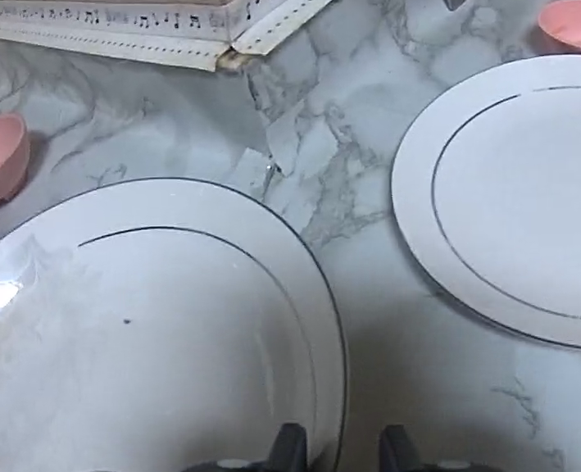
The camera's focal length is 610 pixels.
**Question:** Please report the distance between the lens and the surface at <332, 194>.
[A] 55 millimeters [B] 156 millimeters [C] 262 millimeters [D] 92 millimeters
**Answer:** C

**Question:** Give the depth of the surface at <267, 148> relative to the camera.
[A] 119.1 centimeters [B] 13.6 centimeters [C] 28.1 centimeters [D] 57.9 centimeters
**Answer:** C

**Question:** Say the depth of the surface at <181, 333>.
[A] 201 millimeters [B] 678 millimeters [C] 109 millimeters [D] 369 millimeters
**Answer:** A

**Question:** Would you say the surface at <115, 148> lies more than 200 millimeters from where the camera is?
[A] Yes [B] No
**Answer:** A

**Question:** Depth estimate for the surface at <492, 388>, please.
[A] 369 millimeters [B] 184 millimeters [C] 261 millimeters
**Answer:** B

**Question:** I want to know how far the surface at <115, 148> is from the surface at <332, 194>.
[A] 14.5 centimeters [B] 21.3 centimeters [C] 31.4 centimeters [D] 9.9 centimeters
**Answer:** A

